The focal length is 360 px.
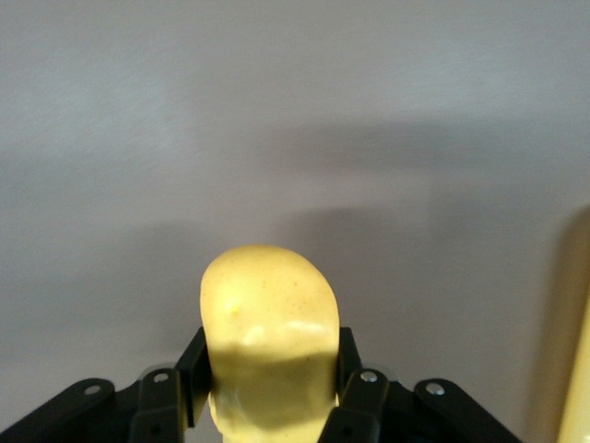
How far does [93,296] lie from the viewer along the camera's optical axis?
0.24 metres

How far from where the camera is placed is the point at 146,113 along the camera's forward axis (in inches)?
8.38

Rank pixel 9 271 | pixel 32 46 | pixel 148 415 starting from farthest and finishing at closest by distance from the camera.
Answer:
pixel 9 271, pixel 32 46, pixel 148 415

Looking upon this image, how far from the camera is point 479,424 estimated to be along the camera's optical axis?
0.301 ft

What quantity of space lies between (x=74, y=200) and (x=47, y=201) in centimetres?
1.6

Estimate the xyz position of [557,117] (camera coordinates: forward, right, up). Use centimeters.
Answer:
(23.2, 17.0, 7.1)

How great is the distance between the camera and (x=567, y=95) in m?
0.23

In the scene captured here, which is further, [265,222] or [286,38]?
[265,222]

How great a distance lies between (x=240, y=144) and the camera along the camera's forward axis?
0.22m

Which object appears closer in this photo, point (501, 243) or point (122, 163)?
point (122, 163)

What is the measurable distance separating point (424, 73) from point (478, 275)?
0.14m

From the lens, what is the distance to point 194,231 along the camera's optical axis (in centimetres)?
23.3

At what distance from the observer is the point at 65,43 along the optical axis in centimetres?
20.0

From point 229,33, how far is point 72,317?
8.29 inches

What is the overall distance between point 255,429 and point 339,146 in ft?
0.54

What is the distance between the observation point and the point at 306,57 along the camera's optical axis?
21.2cm

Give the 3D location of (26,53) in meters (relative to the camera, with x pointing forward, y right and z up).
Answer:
(0.200, -0.153, 0.097)

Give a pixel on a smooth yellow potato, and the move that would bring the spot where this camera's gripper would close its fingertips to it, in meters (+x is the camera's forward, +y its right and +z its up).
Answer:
[266,338], offset (-0.041, 0.000, 0.023)
